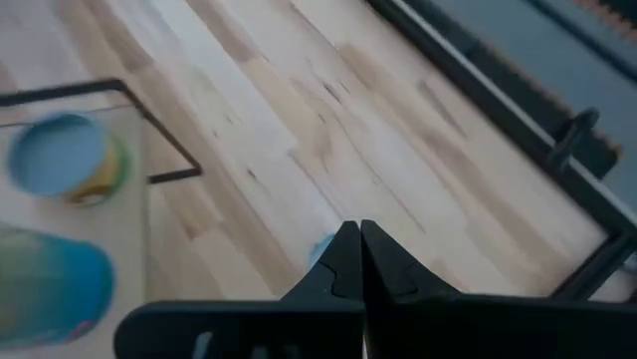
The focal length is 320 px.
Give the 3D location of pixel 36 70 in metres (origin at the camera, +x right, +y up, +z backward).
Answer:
(-0.434, 0.167, -0.479)

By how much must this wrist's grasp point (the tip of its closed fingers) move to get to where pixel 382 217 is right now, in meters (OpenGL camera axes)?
(0.060, -0.025, -0.282)

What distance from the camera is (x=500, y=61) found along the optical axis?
485mm

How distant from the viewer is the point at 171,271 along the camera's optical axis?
368 millimetres

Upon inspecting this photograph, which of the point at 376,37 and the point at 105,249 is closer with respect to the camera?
the point at 105,249

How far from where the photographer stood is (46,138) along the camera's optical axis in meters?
0.233

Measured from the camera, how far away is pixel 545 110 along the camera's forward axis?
451mm

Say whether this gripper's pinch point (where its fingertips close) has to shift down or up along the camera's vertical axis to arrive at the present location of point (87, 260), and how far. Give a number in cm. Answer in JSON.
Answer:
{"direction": "down", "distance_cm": 3.0}

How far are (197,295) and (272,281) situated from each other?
0.276 feet

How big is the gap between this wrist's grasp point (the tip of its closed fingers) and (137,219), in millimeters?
202

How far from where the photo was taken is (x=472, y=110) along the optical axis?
44.8 centimetres

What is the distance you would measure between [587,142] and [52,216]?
0.562 metres

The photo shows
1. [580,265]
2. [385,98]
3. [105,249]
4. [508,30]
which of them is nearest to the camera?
[105,249]

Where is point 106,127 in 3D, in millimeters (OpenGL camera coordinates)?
(-187, 46, -273)

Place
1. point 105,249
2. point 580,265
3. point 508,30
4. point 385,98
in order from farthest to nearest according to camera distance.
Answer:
1. point 508,30
2. point 385,98
3. point 580,265
4. point 105,249

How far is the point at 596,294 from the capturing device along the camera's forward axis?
34.3 centimetres

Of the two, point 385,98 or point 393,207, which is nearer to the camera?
point 393,207

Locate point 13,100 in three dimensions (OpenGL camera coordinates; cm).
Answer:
(-44.1, 11.5, -45.2)

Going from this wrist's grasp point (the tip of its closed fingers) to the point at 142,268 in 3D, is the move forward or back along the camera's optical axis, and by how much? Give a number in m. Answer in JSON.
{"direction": "forward", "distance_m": 0.119}

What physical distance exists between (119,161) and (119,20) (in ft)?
1.324

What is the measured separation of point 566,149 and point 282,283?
0.378 m

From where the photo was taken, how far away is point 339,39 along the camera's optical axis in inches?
19.72

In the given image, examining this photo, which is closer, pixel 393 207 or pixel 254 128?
pixel 393 207

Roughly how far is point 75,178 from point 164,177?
0.195 metres

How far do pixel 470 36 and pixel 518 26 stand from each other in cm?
8.4

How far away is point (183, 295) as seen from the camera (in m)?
0.358

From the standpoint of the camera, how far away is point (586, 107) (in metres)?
0.453
